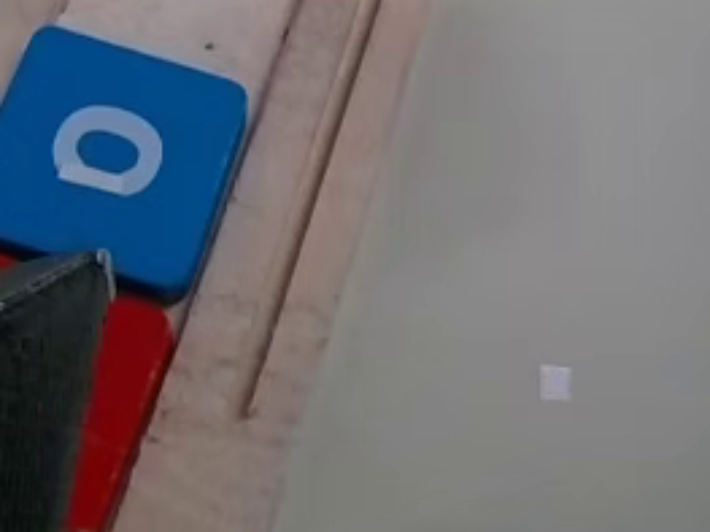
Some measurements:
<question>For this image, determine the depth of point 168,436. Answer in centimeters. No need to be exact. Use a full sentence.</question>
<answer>The z-distance from the camera to point 168,436 is 14 centimeters.</answer>
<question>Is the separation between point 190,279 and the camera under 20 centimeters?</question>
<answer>yep</answer>
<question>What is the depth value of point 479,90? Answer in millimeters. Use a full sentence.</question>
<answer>In this image, the depth of point 479,90 is roughly 158 millimeters.</answer>
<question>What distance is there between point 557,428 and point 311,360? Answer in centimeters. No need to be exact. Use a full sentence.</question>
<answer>Point 557,428 and point 311,360 sit about 3 centimeters from each other.</answer>
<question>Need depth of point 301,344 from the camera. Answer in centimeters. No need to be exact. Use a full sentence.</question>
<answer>Measured from the camera, point 301,344 is 14 centimeters away.</answer>
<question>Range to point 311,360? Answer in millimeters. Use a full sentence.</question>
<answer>The z-distance from the camera to point 311,360 is 141 millimeters.</answer>
